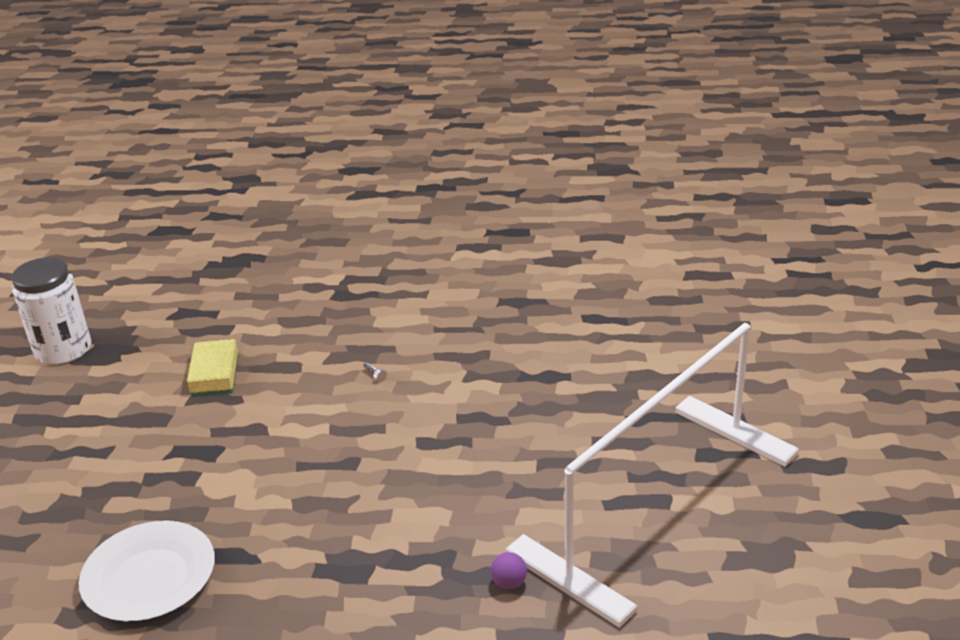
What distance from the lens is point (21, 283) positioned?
158.4 centimetres

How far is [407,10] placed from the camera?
9.026ft

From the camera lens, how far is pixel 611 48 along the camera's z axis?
98.72 inches

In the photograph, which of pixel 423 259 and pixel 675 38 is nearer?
pixel 423 259

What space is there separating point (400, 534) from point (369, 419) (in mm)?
216

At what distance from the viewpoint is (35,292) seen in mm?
1585

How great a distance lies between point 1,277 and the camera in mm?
1857

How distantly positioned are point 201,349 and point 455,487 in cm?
44.3

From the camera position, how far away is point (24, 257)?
1.90m

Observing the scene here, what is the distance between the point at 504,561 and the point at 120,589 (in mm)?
428

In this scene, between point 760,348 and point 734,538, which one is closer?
point 734,538

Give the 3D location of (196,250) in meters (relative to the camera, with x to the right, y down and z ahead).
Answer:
(-0.459, -0.112, 1.898)

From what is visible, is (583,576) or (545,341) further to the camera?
(545,341)

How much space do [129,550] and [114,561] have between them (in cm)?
2.1

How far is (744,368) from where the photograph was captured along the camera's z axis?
4.618ft

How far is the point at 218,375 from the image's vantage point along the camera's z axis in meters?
1.57

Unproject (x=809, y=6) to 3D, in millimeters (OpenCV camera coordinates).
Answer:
(746, -710, 2655)
